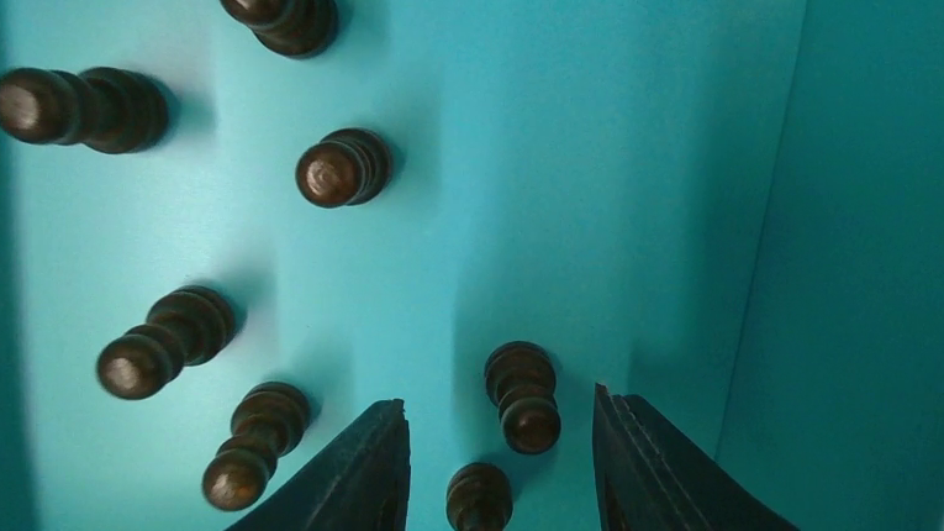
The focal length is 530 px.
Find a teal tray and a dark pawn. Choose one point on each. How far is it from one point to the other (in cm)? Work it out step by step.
Teal tray: at (701, 122), depth ≈ 11.5 cm
Dark pawn: at (185, 332), depth ≈ 10.0 cm
Gap across the image ≈ 11.2 cm
Depth gap = 11.5 - 10.0 = 1.5 cm
Straight-line distance = √(gap across the image² + depth gap²) = √(11.2² + 1.5²) = 11.3 cm
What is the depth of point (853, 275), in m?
0.091
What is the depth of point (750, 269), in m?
0.122
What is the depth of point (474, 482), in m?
0.121
